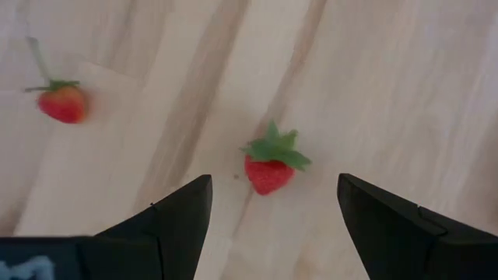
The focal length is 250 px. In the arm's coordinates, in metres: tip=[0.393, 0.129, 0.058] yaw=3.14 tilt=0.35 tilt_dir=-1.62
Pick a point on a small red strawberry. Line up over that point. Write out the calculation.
Small red strawberry: pixel (272, 162)
Spot straight below the gripper: (267, 172)
Offset right in the image ≈ 0.003 m
Offset up in the image ≈ 0.005 m
Image right, in the arm's axes = (cos(yaw), sin(yaw)) = (cos(3.14), sin(3.14)) = (-1.000, 0.002)
Image up, in the arm's axes = (-sin(yaw), cos(yaw)) = (-0.002, -1.000)
Move = offset right × image right + offset up × image up = 0.003 × (-1.000, 0.002) + 0.005 × (-0.002, -1.000) = (-0.003, -0.005) m
Goal = tip + move = (0.393, 0.129) + (-0.003, -0.005) = (0.390, 0.124) m
Length of the move = √((-0.003)² + (-0.005)²) = 0.006 m
Lined up to begin with (within 0.02 m)? 0.006 < 0.02, so yes
